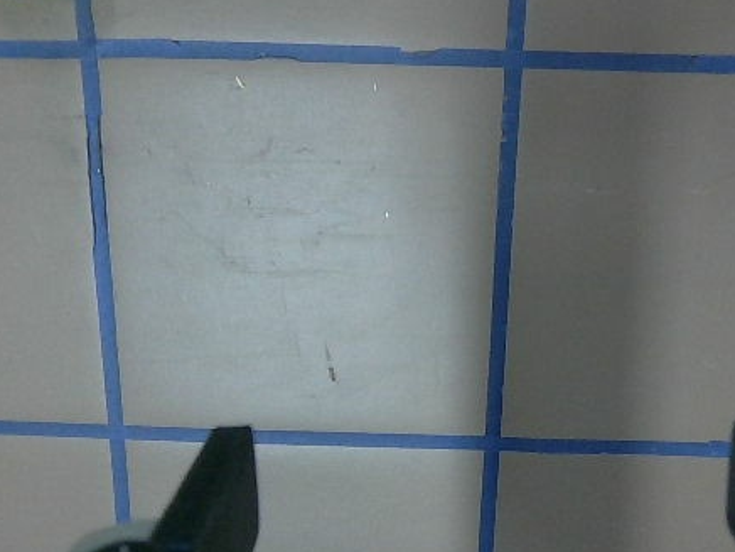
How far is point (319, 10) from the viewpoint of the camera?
428 mm

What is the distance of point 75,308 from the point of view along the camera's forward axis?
49.4cm

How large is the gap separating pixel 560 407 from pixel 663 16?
0.238m

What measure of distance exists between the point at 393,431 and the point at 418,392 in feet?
0.103

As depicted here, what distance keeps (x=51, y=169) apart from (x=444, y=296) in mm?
239

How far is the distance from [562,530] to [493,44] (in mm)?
311

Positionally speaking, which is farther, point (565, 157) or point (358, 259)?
point (358, 259)

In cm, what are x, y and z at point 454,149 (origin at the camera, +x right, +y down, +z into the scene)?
(4.9, -7.2, 44.4)

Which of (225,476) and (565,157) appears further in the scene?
(565,157)

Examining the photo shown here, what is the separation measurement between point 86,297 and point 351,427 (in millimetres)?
179

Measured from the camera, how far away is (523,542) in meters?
0.517

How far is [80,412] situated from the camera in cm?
51.6

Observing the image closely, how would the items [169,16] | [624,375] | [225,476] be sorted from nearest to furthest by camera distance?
[225,476]
[169,16]
[624,375]

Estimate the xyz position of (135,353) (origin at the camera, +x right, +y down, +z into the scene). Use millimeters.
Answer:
(-141, 47, 500)

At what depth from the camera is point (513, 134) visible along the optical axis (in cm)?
43.8

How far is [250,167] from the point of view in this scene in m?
0.458

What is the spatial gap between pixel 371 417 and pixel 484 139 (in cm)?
18.7

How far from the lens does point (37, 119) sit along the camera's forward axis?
1.510 feet

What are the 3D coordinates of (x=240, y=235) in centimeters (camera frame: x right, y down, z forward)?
(-7.4, -2.4, 47.1)

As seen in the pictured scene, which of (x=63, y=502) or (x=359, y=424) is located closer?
(x=359, y=424)

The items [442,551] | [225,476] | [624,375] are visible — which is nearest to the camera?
[225,476]

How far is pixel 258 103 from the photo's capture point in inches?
17.57

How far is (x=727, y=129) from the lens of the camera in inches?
16.76
